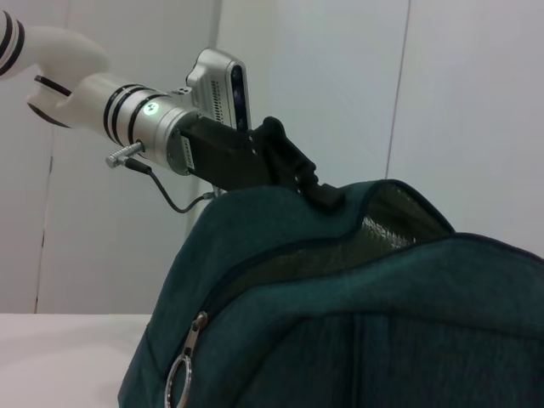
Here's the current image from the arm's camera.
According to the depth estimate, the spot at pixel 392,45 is 697 millimeters from the camera.
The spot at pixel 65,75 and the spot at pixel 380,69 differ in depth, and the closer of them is the spot at pixel 65,75.
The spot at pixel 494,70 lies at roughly 547 millimeters from the camera.
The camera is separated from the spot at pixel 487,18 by 561 millimeters.
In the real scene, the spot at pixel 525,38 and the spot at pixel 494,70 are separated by 43 millimeters, point to point.
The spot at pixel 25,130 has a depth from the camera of 1287 millimeters.
